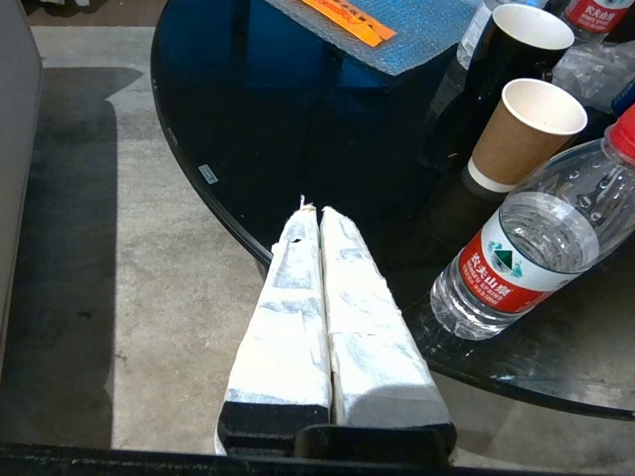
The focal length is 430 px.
distance from camera to point (606, 160)? Roughly is fine. Tell me briefly. -> Close to 235 mm.
Find the distance between point (508, 96) and the camera. Roughly is fine. Tell me briefly. -> Close to 435 mm.
How distant is point (419, 133) from point (559, 398)? Roughly is fine. Tell me briefly. -> ~310 mm
Estimate the camera's range to point (559, 398). Roughly is fine. Tell me briefly. -> Around 361 mm.
